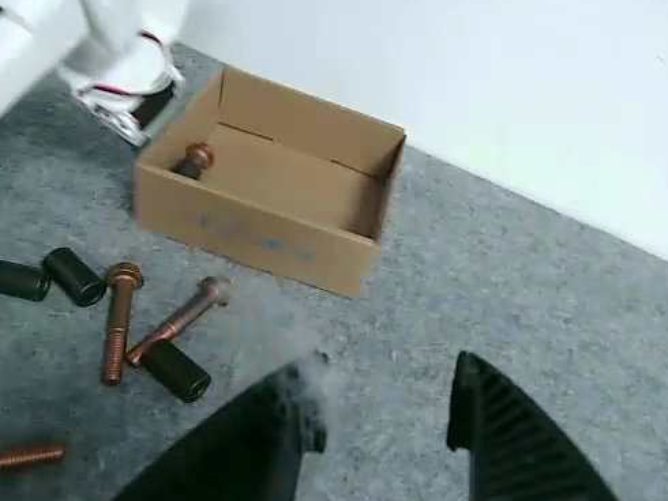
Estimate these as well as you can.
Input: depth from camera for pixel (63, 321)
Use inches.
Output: 13.4 in
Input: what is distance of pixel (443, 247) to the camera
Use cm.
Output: 47.0 cm
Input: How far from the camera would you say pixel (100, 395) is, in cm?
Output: 31.5 cm
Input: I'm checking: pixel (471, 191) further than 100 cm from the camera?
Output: no
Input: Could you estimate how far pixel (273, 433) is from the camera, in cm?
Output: 10.5 cm
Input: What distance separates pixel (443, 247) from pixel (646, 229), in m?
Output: 0.213 m
